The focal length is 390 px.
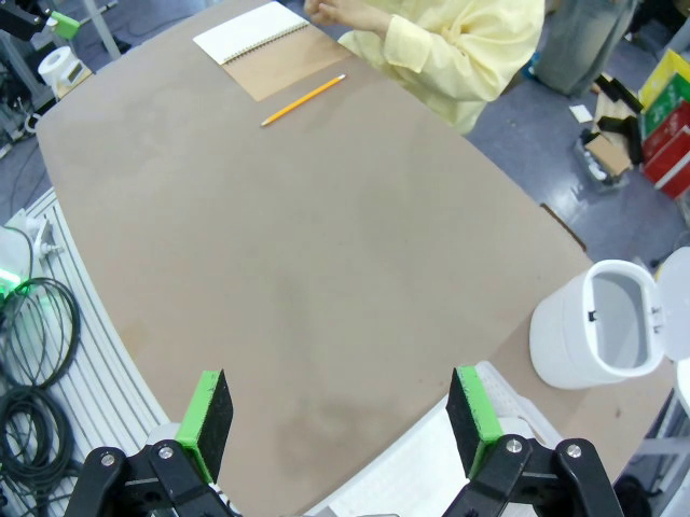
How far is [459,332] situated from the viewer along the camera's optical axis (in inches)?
18.97

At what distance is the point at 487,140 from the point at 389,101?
1.29 meters

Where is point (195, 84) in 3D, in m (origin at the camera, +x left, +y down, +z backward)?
(0.281, -0.344, -0.635)

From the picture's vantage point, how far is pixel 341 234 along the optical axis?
0.53 meters

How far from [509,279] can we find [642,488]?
4.898ft

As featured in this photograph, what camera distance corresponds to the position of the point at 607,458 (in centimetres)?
41.5

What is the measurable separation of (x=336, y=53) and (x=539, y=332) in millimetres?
593

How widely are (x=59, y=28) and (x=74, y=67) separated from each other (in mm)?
1714

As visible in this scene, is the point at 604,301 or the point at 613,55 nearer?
the point at 604,301

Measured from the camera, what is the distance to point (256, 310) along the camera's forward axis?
48.9 cm

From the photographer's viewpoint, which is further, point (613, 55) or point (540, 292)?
point (613, 55)

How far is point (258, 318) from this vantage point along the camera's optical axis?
485 millimetres

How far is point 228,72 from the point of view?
2.112 feet

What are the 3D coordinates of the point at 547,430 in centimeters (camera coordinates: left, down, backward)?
(-22.7, 18.3, -37.7)

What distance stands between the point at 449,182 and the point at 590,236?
1373mm

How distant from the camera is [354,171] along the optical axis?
564mm

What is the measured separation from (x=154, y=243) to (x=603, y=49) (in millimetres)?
2094

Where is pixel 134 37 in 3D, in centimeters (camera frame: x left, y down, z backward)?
(139.9, -152.8, -197.9)

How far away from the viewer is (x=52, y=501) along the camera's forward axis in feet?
1.56

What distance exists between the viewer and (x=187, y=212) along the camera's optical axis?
538 mm

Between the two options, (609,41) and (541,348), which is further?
(609,41)

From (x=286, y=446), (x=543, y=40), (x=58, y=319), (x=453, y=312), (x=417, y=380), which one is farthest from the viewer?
(x=543, y=40)

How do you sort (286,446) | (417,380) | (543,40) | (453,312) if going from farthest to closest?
(543,40) → (453,312) → (417,380) → (286,446)
